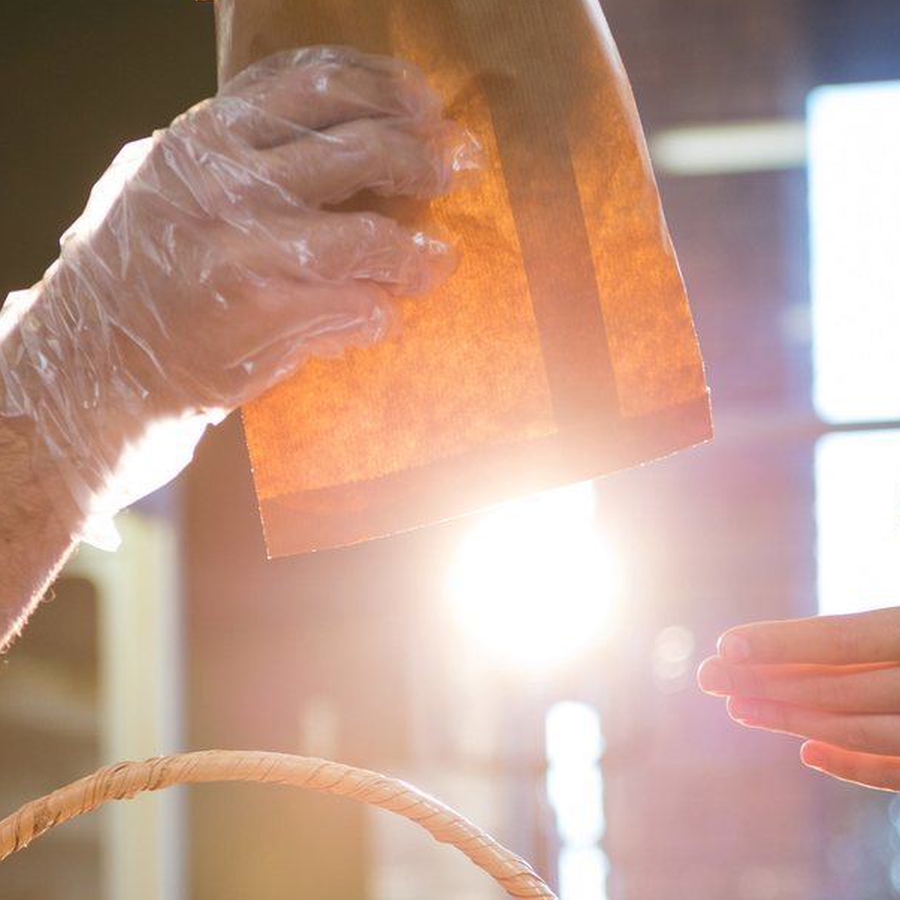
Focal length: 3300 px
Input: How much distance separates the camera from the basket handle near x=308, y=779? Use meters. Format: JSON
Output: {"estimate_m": 1.135}
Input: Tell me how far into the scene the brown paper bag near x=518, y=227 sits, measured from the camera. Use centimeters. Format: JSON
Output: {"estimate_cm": 117.8}
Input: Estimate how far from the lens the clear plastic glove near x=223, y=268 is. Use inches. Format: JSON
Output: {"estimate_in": 43.3}
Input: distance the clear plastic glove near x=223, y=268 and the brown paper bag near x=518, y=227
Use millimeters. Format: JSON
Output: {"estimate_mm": 131}
